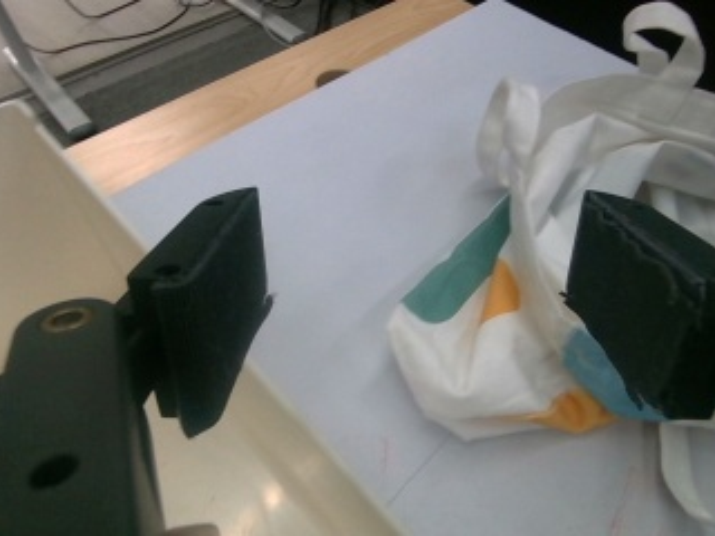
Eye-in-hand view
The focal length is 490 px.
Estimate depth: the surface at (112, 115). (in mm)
1418mm.
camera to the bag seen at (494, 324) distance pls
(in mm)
276mm.
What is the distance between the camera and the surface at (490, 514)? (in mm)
252mm.
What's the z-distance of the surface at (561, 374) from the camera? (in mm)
275mm.
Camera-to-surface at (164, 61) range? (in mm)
1592mm.
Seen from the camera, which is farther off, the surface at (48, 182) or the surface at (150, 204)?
The surface at (150, 204).
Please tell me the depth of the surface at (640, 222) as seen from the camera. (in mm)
90mm.
